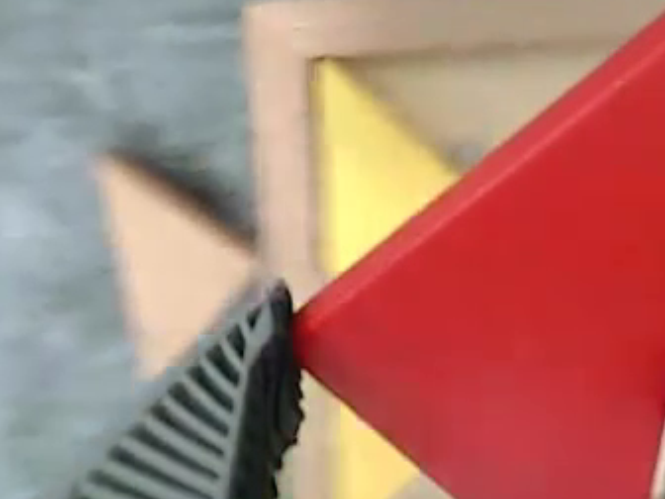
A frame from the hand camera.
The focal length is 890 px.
3D distance between the pale tan triangle near (173, 256) and the red triangle near (559, 230) (mm) ... 81
depth to the red triangle near (559, 230) (mm) ... 105
measured depth of the pale tan triangle near (173, 256) (mm) ... 163
the surface at (355, 294) z distance from camera (mm) ... 111
distance the surface at (355, 444) to the surface at (386, 381) (mm) ... 59
the surface at (135, 454) range from camera (mm) ... 97
the surface at (345, 155) z distance from camera (mm) ... 153
